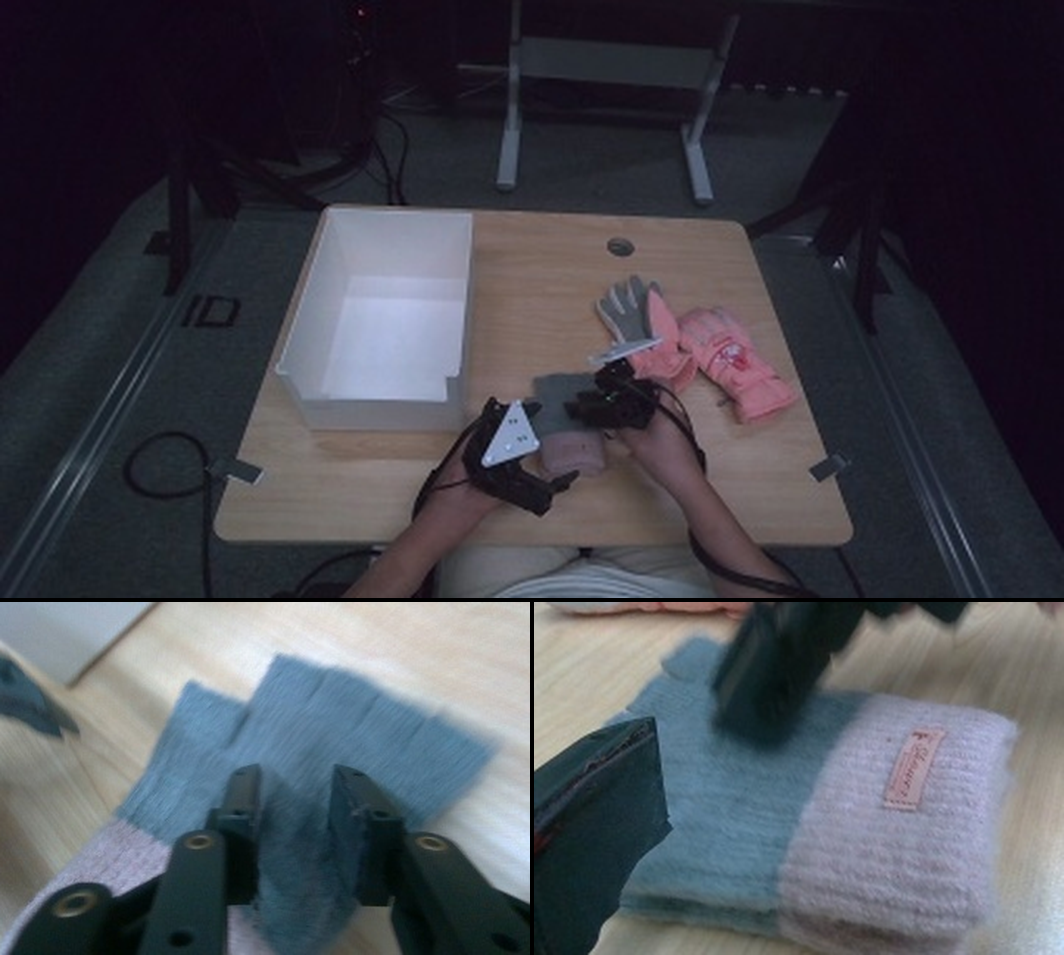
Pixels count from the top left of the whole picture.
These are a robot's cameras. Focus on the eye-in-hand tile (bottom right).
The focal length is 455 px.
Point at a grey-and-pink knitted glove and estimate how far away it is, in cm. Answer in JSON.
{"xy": [839, 815], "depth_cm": 12.5}
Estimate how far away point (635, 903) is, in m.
0.14
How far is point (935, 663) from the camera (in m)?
0.23
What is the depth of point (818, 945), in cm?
12.4
